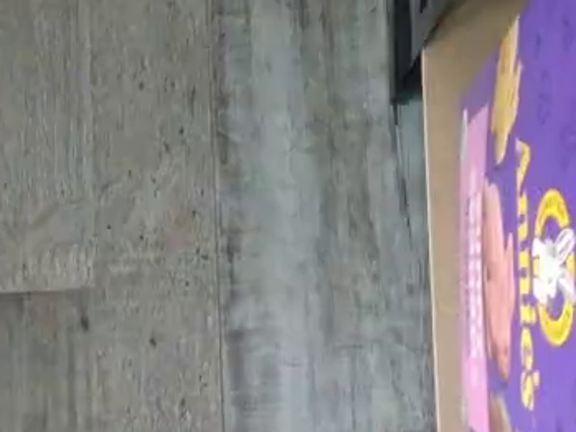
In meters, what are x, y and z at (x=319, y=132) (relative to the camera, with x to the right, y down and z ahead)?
(0.015, -0.039, 0.467)

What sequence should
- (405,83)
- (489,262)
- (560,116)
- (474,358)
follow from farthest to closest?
(405,83) > (474,358) > (489,262) > (560,116)

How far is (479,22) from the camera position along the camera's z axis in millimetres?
396

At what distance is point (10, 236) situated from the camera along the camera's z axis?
1.507 ft

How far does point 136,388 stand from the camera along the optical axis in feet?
1.485

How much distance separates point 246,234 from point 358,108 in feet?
0.263

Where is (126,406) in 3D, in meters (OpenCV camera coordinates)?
(-0.073, 0.086, 0.452)

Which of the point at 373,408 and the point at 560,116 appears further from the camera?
the point at 373,408

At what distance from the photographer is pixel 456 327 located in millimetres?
379

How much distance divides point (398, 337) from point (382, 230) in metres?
0.050

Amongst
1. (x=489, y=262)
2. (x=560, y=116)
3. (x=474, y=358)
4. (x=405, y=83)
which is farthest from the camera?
(x=405, y=83)

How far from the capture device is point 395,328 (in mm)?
459

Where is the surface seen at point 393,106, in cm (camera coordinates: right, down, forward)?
(5.0, -5.2, 46.9)

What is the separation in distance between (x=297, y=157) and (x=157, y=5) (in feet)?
0.322

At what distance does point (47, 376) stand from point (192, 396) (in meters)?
0.066

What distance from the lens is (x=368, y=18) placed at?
0.474 metres

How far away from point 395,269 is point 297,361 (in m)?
0.062

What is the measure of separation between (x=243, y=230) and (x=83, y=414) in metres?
0.111

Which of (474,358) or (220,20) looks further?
(220,20)

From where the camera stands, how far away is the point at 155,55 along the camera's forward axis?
469mm

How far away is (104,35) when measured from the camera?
18.50 inches

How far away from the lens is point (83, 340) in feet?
1.491
